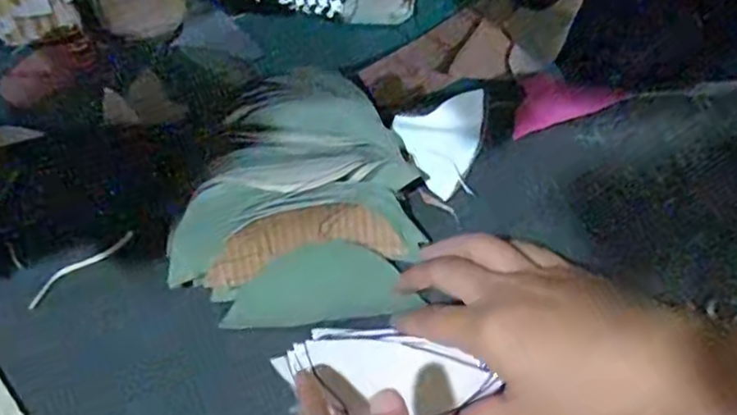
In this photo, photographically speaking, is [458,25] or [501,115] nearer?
[501,115]

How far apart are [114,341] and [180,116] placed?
175mm

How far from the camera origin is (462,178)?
402 millimetres

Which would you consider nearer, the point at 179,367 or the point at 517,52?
the point at 179,367

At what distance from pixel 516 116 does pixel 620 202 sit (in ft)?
0.292

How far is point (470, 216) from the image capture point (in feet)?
1.291

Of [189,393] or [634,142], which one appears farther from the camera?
[634,142]

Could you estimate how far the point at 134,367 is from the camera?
1.177 ft

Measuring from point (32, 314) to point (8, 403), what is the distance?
0.174 feet

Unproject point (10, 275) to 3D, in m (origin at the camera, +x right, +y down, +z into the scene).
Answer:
(-0.215, 0.041, 0.387)

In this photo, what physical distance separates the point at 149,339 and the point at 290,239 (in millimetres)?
99

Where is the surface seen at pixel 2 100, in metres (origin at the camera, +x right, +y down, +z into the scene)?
(-0.270, -0.079, 0.476)

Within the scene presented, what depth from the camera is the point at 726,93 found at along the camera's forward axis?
423 millimetres

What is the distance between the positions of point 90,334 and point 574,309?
26.9 centimetres

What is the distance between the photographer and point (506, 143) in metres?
0.422

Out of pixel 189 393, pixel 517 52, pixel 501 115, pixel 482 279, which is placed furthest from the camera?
pixel 517 52

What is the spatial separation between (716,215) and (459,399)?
0.199 metres

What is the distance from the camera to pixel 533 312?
0.858ft

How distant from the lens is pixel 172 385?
0.352 m

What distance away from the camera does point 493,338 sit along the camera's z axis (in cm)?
26.7

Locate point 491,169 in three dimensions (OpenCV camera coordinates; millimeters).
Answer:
(79, -24, 413)

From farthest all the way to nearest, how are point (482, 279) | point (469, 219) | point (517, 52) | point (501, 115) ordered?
point (517, 52) > point (501, 115) > point (469, 219) > point (482, 279)

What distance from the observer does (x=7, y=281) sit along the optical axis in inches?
15.14
